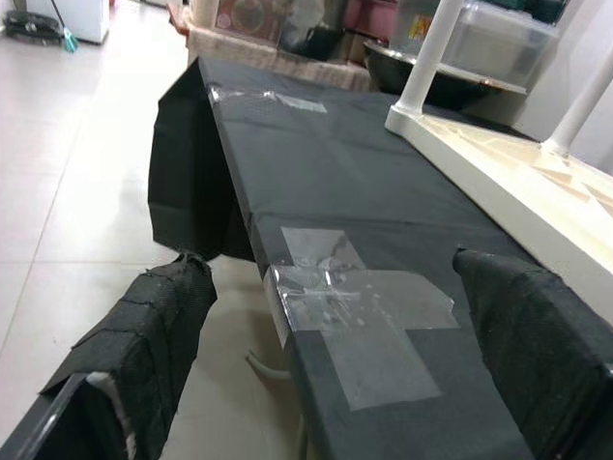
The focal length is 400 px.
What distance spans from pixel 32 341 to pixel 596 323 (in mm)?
1082

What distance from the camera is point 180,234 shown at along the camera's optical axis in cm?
90.8

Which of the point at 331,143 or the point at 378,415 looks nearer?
the point at 378,415

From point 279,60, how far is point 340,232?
0.92 metres

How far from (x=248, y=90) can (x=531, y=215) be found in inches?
16.89

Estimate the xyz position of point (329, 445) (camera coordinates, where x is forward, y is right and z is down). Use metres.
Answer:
(0.168, 0.010, 0.092)

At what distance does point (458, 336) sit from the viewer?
0.25 meters

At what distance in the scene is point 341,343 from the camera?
0.22 m

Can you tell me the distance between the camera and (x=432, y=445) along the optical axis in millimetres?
176

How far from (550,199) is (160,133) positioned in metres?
0.70

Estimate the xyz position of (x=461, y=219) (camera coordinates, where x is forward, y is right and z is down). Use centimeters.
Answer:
(41.9, 16.5, -1.1)

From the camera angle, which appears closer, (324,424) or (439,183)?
(324,424)

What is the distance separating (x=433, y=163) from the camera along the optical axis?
561 mm

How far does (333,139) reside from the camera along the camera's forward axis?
51.7cm

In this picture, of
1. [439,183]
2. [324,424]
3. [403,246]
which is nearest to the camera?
[324,424]

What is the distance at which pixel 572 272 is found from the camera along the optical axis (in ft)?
1.17

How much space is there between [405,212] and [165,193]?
2.043ft

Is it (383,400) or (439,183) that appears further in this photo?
(439,183)

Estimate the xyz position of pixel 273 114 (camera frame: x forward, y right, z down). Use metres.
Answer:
(0.540, -0.045, -0.158)

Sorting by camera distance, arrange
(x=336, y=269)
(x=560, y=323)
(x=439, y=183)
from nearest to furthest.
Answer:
(x=560, y=323) < (x=336, y=269) < (x=439, y=183)

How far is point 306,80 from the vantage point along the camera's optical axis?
78.5cm

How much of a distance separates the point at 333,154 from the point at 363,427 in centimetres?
34.9

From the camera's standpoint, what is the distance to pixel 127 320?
2.75 inches
